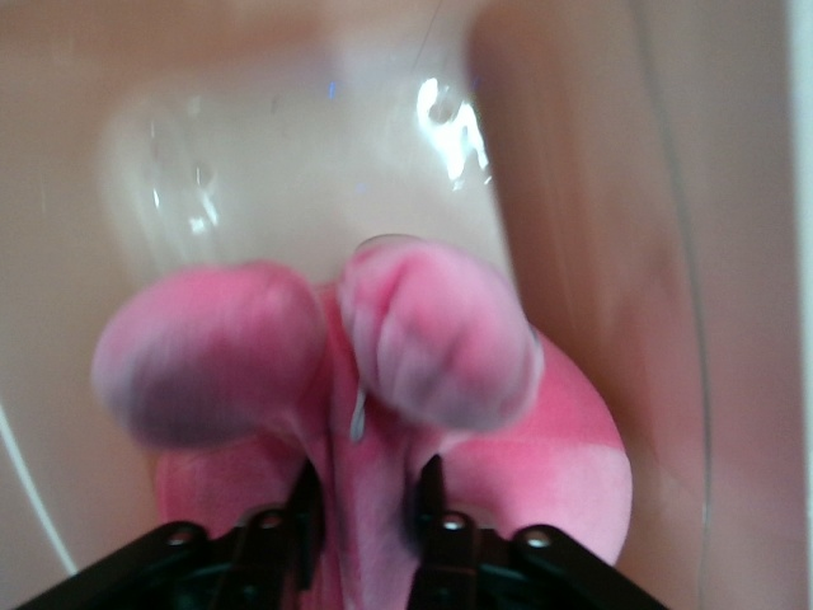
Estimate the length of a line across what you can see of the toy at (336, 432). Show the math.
Real span ~ 16.7 cm
Endpoints: (163, 458), (597, 394)
Span in pixels = sqrt((597 - 163)**2 + (458 - 394)**2) = 439 px
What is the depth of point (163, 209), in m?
0.225
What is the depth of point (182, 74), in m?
0.213
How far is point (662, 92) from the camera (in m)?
0.213
